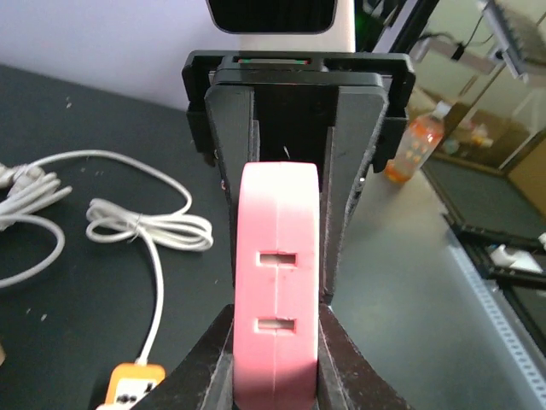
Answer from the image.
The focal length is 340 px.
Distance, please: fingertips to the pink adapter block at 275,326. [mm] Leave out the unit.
33

